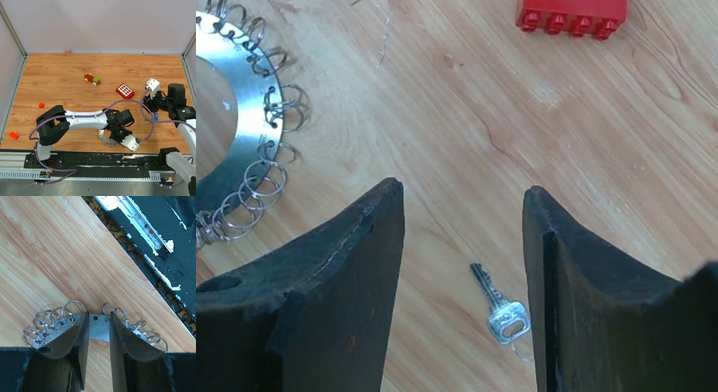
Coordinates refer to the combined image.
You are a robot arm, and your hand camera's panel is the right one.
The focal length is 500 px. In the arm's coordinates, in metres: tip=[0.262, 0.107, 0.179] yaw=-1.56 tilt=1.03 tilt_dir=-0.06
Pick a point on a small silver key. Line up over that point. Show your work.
Small silver key: at (502, 306)
Going straight down, the gripper lands at: (446, 201)
Gap right in the image ≈ 0.035 m
Gap up in the image ≈ -0.064 m
Image right, in the arm's axes = (cos(yaw), sin(yaw)) = (cos(-1.56), sin(-1.56)) = (0.011, -1.000)
Image up, in the arm's axes = (-sin(yaw), cos(yaw)) = (1.000, 0.011)
Move = gap right * image right + gap up * image up = 0.035 * (0.011, -1.000) + (-0.064) * (1.000, 0.011) = (-0.064, -0.036) m
Goal = tip + move = (0.262, 0.107) + (-0.064, -0.036) = (0.198, 0.071) m
Length of the move = sqrt((-0.064)^2 + (-0.036)^2) = 0.073 m
Lined up before moving (within 0.02 m)? 0.073 >= 0.02, so no
